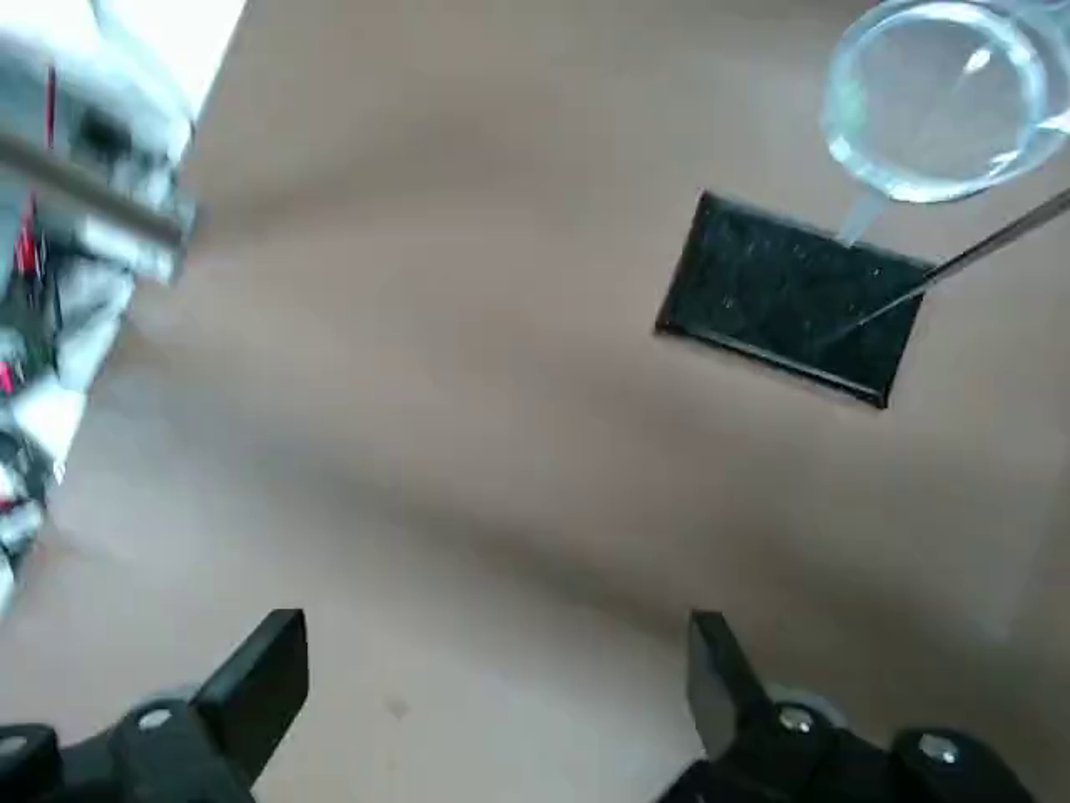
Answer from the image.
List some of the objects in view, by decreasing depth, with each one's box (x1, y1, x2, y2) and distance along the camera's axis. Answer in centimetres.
- black rectangular tray: [655, 192, 931, 408]; 56.4 cm
- thin metal rod: [0, 125, 191, 249]; 48.6 cm
- clear plastic cup: [823, 0, 1070, 204]; 26.8 cm

